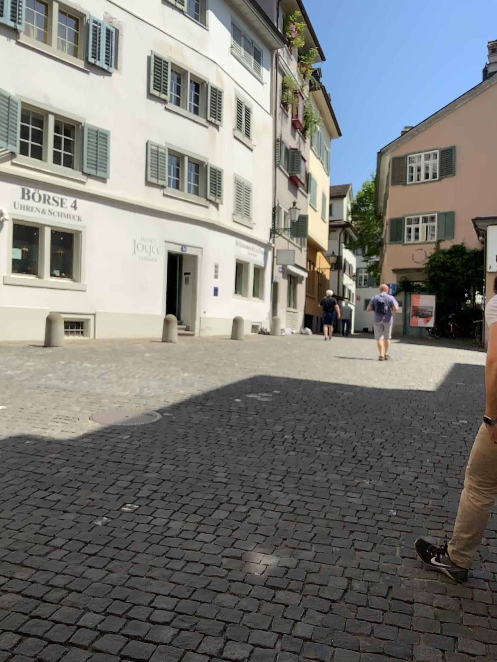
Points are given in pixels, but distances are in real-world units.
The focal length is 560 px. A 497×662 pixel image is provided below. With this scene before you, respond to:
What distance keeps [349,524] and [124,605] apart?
1451 mm

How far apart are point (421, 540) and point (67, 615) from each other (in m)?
1.84

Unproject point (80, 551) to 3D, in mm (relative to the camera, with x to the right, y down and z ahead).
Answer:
(-892, 1170, 2928)

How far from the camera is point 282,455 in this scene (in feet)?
15.5

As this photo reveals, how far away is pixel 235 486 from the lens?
3.95 metres

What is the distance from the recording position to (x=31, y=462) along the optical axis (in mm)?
4348

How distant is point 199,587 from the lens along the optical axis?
2619 millimetres

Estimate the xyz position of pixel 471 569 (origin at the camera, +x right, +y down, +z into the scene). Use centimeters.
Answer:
(110, 119, 275)

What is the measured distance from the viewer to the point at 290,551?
300 centimetres

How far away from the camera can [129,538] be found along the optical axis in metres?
3.09

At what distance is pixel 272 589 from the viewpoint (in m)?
2.61

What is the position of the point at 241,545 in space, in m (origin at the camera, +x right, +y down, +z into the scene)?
(-0.05, 1.19, 3.04)

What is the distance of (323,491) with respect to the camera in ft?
12.8

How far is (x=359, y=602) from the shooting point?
2.52 m
